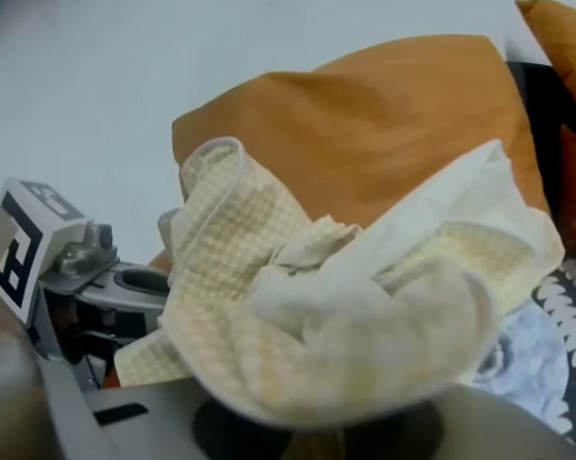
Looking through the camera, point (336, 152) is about 18 centimetres away.
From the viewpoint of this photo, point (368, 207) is 17 centimetres away.
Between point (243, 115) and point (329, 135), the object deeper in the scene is point (243, 115).
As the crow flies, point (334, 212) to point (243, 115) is 16 centimetres.
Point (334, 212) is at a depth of 18 centimetres.
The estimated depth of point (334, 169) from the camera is 18 centimetres.
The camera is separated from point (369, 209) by 17 centimetres.
